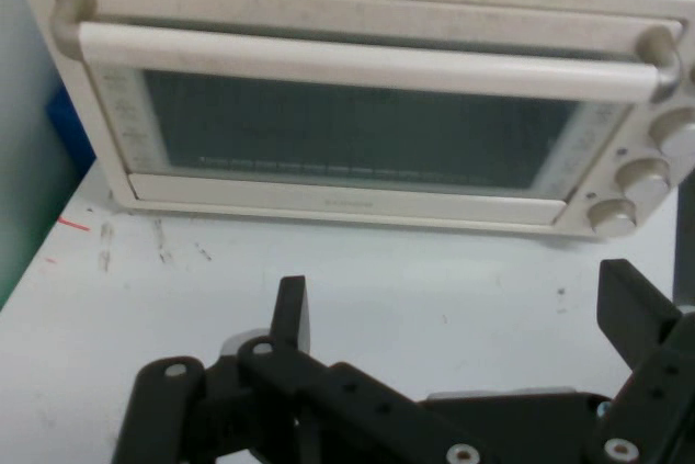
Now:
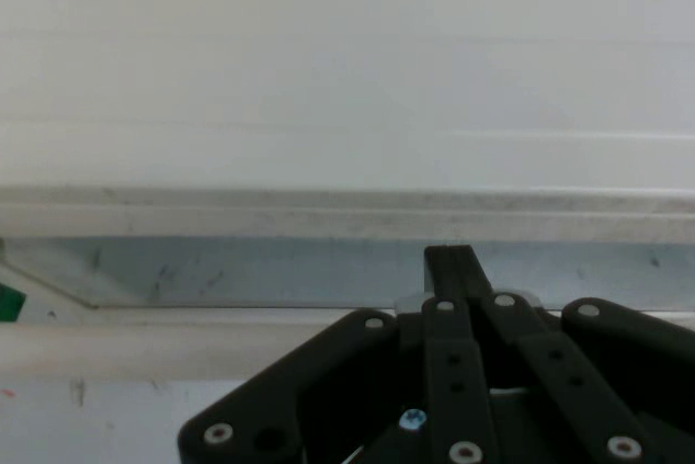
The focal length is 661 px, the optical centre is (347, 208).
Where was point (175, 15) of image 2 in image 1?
out of view
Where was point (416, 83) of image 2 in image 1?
out of view
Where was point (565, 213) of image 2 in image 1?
[418, 2]
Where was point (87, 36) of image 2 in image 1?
out of view
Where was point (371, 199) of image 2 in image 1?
out of view
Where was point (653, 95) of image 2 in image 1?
out of view
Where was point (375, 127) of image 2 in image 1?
out of view
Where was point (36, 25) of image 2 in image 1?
out of view
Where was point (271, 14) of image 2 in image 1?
out of view
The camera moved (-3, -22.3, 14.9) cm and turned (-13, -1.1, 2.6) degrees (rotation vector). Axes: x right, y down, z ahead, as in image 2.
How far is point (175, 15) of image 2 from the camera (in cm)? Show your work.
Same point in image 1: out of view, so can't triangulate
Estimated depth ≈ 22.9 cm
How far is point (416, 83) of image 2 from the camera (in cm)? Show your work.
Same point in image 1: out of view, so can't triangulate
Estimated depth ≈ 22.3 cm
